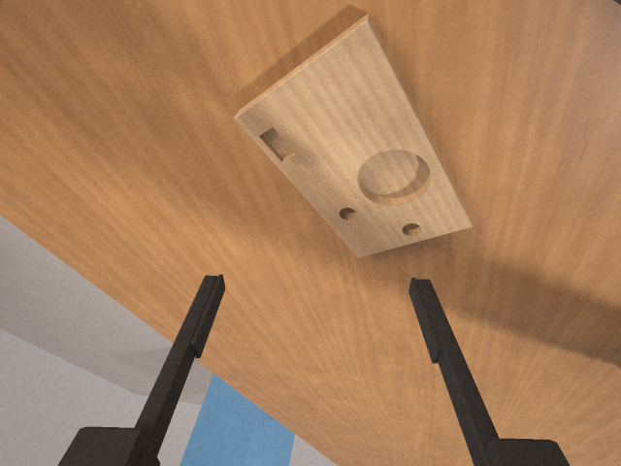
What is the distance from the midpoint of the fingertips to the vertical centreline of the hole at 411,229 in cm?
6.1
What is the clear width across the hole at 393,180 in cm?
4.2
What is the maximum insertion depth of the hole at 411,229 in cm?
0.7
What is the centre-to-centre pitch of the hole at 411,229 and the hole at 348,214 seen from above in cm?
4.4
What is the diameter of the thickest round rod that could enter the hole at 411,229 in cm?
1.3
